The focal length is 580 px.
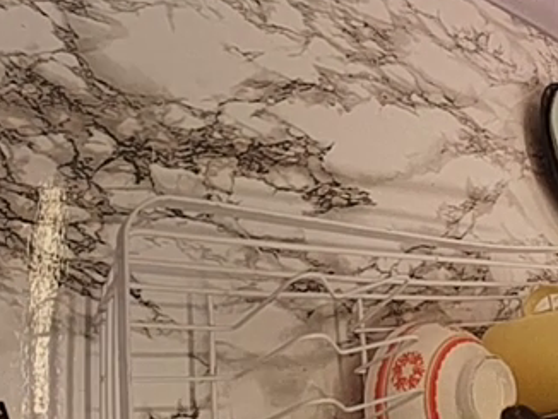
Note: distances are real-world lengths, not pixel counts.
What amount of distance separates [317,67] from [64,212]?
0.25 metres

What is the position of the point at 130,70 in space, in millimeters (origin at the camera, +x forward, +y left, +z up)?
(370, 99, 92)

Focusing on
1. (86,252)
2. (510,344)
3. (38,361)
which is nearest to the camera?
(38,361)

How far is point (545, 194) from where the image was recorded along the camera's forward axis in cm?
60.8

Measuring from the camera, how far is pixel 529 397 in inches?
14.64

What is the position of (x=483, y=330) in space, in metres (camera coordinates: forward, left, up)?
(0.476, -0.177, -0.108)

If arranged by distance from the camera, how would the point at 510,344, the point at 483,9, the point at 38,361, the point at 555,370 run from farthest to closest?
the point at 483,9, the point at 510,344, the point at 555,370, the point at 38,361

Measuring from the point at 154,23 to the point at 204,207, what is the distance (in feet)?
0.47

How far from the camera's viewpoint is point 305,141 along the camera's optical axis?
43.4cm

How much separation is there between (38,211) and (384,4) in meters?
0.41

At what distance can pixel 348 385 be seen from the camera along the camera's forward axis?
15.05 inches

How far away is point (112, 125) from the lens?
35.1cm

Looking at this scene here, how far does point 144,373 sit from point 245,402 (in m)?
0.07

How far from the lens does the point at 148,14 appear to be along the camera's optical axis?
1.291 ft

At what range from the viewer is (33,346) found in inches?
11.12

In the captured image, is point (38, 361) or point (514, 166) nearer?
point (38, 361)

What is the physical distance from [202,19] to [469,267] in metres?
0.31

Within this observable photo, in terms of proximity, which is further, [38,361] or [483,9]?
[483,9]

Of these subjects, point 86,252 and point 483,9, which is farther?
point 483,9

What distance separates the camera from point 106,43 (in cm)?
36.7

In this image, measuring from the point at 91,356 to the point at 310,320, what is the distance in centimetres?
14.9

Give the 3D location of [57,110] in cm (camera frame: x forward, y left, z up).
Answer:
(33.2, 13.6, 5.9)

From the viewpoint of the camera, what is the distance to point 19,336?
281 millimetres
